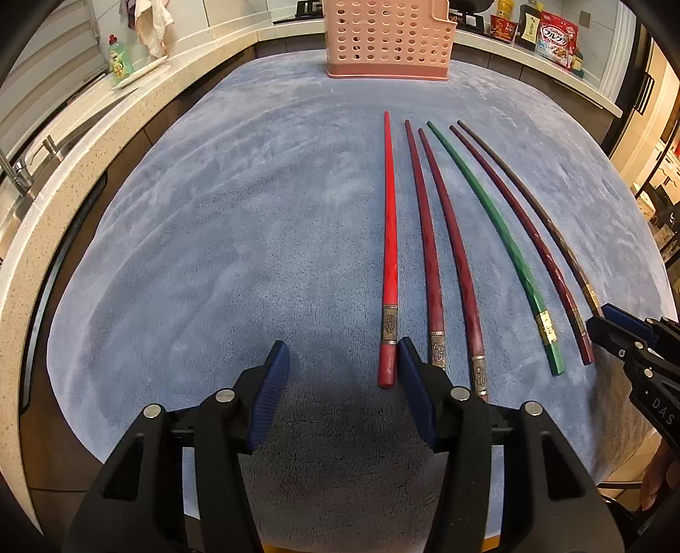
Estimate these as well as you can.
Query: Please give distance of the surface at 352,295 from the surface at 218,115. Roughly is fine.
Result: approximately 281 mm
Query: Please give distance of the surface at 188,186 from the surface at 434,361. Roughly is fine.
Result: approximately 220 mm
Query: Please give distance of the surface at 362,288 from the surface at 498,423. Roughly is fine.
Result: approximately 94 mm
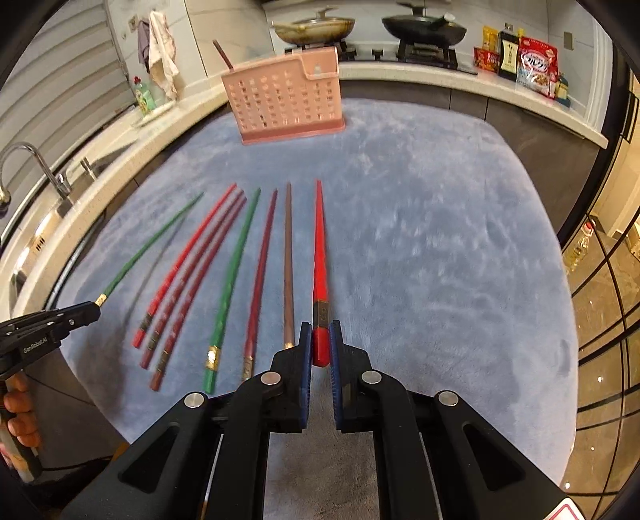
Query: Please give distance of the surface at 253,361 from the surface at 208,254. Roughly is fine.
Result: approximately 133 mm
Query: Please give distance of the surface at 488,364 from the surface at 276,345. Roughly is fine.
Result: approximately 169 mm
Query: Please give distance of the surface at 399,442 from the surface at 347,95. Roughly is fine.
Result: approximately 827 mm
